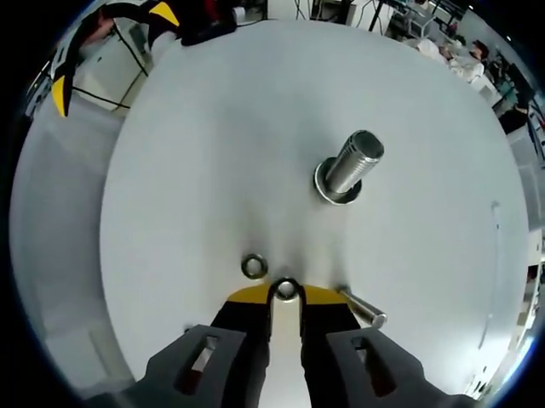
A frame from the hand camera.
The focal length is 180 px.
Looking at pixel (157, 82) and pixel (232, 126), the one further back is pixel (157, 82).
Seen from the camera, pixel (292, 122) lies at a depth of 15.5 centimetres.
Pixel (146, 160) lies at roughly 14.8 centimetres from the camera.
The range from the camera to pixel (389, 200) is 13.9 centimetres.
